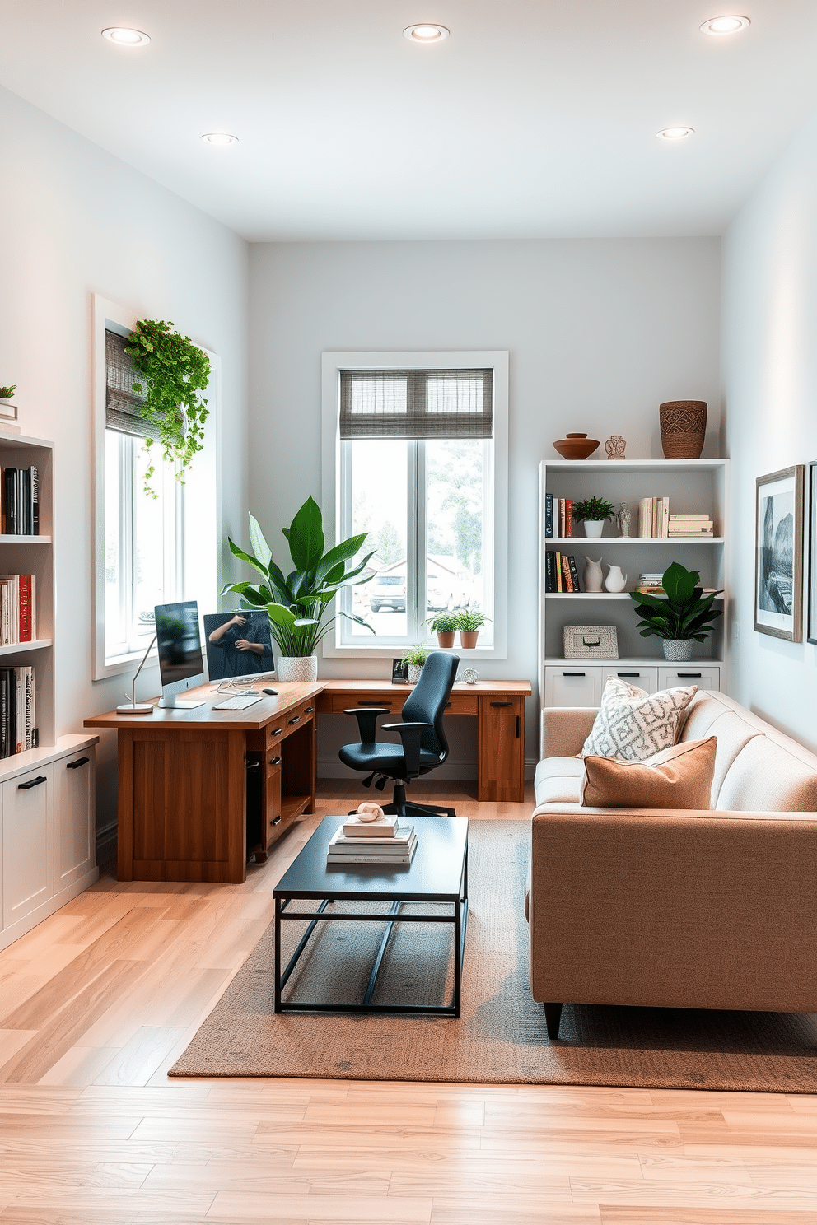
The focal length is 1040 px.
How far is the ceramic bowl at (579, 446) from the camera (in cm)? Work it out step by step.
Edge pixels: (553, 444), (599, 444)
True size ≈ 25.9 cm
Size in pixels = 599 - 553 = 46 px
Distance = focal length * true size / size in pixels = 1040 * 25.9 / 46 = 585.6 cm
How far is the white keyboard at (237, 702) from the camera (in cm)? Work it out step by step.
Edge pixels: (211, 705), (261, 698)
True size ≈ 22.7 cm
Size in pixels = sqrt((261 - 211)^2 + (705 - 698)^2) = 50 px
Distance = focal length * true size / size in pixels = 1040 * 22.7 / 50 = 472.2 cm
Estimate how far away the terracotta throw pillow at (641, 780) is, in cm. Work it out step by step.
Edge pixels: (584, 769), (713, 773)
True size ≈ 36.1 cm
Size in pixels = sqrt((713 - 584)^2 + (773 - 769)^2) = 129 px
Distance = focal length * true size / size in pixels = 1040 * 36.1 / 129 = 291.0 cm
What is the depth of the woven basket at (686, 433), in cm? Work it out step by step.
Edge pixels: (683, 400), (683, 458)
True size ≈ 32.2 cm
Size in pixels = 458 - 400 = 58 px
Distance = focal length * true size / size in pixels = 1040 * 32.2 / 58 = 577.4 cm
